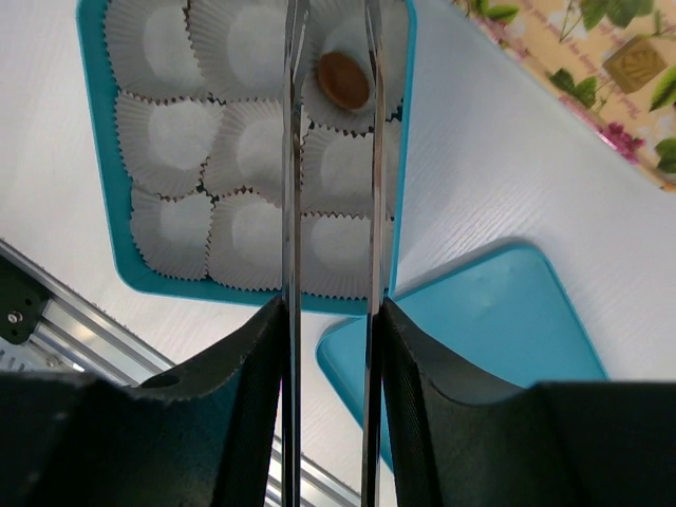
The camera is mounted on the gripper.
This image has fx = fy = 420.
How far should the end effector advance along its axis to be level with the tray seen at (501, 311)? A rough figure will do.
0.08 meters
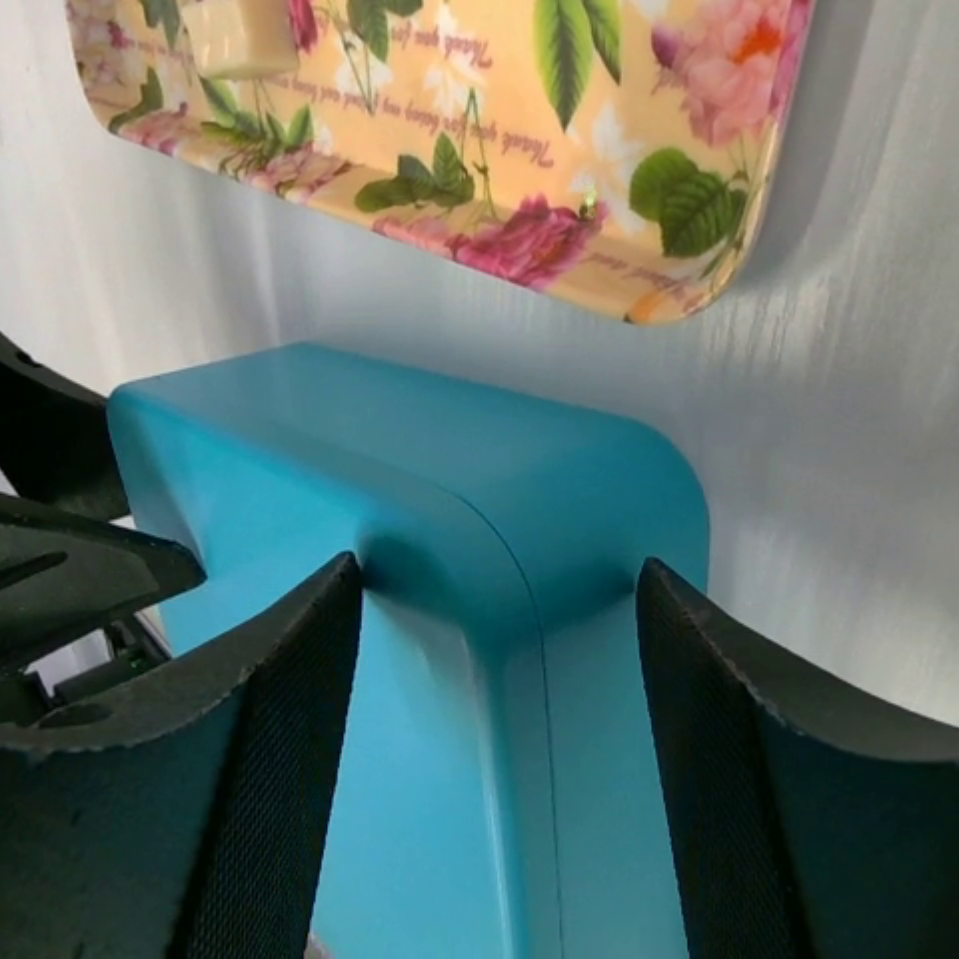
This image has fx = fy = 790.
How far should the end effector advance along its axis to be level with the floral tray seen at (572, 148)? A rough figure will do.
0.07 meters
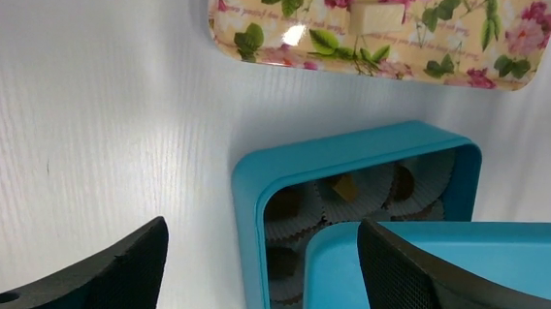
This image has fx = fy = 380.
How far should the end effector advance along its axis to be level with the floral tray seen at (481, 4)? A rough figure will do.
0.22 meters
